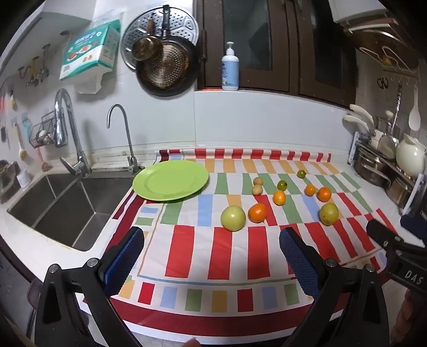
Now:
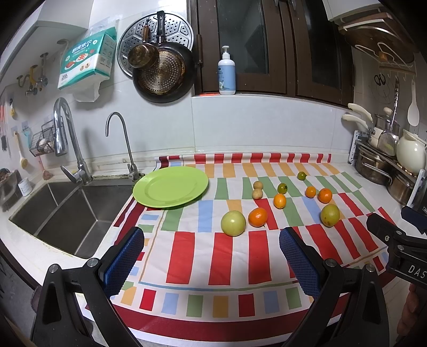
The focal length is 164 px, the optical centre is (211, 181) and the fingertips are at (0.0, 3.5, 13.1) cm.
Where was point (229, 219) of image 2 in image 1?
[229, 214]
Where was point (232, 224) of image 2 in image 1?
[232, 218]
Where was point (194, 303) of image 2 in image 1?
[193, 297]
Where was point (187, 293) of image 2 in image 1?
[186, 287]
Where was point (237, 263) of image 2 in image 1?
[236, 258]
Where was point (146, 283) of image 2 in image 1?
[145, 276]
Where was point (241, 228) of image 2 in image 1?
[241, 224]
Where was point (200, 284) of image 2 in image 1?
[199, 278]
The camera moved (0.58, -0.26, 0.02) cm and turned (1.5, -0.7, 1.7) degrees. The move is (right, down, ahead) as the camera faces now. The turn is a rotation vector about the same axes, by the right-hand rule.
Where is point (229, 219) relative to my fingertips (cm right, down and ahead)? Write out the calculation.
Match in image 1: (229, 214)
Lens distortion: small
Without the rotation = (229, 214) rotated by (-1.5, 0.7, -1.7) degrees = (232, 218)
Shift in x = 232 - 229 = 3 px, too small to triangulate
Depth by eye ≈ 29.9 cm
Right of the camera ≈ 3.4 cm
Down from the camera ≈ 7.1 cm
From the fingertips = (right, down, depth) - fingertips = (3.4, 7.1, 29.9) - (0.0, 3.5, 13.1) = (3.4, 3.6, 16.8) cm
Between the fingers? no
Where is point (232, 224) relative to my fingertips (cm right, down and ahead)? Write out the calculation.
Match in image 1: (232, 218)
Lens distortion: small
Without the rotation = (232, 218) rotated by (-1.5, 0.7, -1.7) degrees = (235, 222)
Shift in x = 235 - 232 = 3 px, too small to triangulate
Depth by eye ≈ 29.6 cm
Right of the camera ≈ 3.9 cm
Down from the camera ≈ 7.9 cm
From the fingertips = (right, down, depth) - fingertips = (3.9, 7.9, 29.6) - (0.0, 3.5, 13.1) = (3.9, 4.4, 16.5) cm
Between the fingers? no
